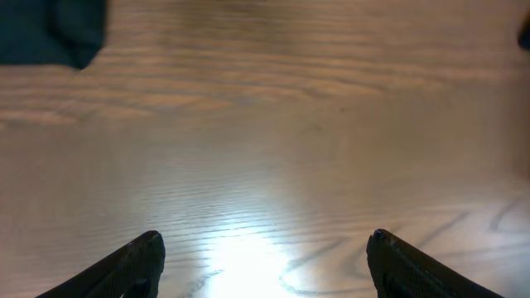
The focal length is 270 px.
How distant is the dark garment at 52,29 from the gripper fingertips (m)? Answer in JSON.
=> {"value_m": 0.259}
